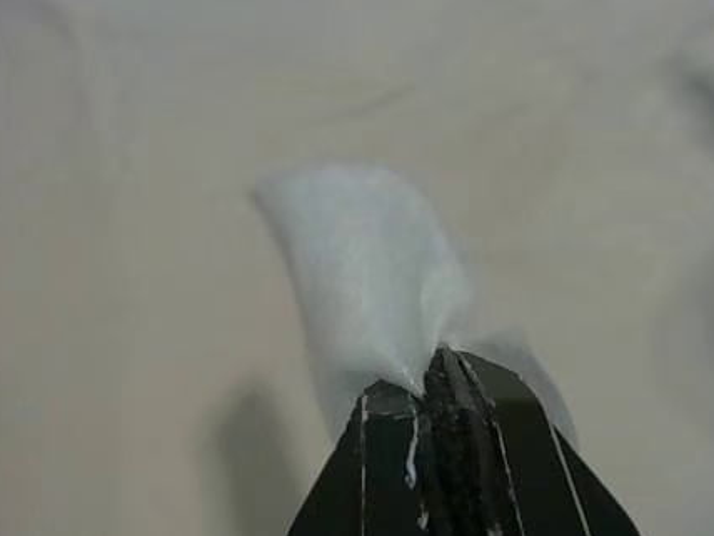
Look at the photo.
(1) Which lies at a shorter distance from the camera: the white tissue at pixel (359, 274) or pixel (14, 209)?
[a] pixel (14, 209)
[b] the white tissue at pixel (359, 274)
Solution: [b] the white tissue at pixel (359, 274)
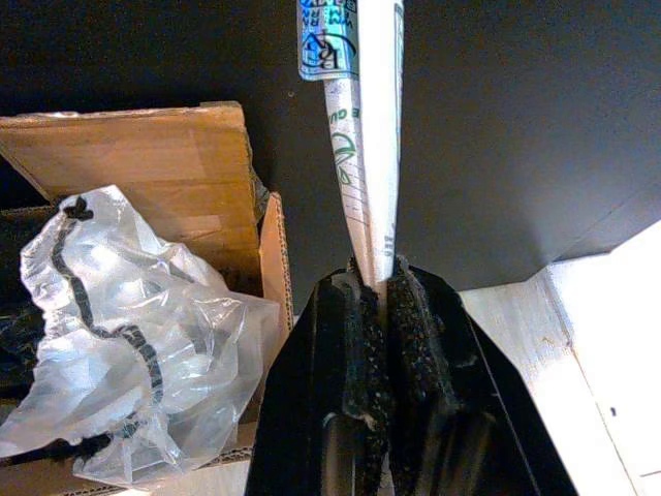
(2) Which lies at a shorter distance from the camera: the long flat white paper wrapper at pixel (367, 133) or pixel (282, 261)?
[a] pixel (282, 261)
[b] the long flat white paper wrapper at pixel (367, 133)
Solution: [b] the long flat white paper wrapper at pixel (367, 133)
